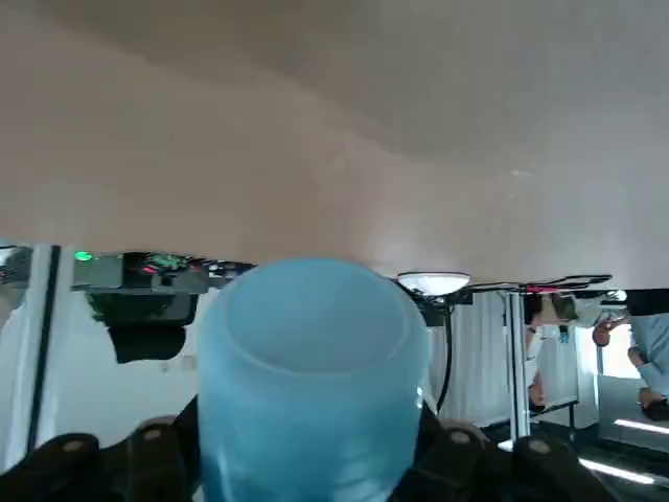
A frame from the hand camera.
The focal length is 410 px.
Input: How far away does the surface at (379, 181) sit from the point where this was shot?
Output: About 9.7 inches from the camera.
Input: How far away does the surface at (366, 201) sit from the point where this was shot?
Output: About 11.5 inches from the camera.
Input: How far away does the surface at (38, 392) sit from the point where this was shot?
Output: About 18.4 inches from the camera.
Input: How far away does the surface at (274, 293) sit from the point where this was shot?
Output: About 3.9 inches from the camera.
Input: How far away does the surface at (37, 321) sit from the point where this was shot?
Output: About 18.6 inches from the camera.
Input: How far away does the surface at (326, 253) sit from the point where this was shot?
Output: About 21.5 inches from the camera.
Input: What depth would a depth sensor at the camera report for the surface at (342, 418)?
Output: About 3.2 inches.
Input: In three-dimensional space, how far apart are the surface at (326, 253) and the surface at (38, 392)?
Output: Around 14.9 inches.
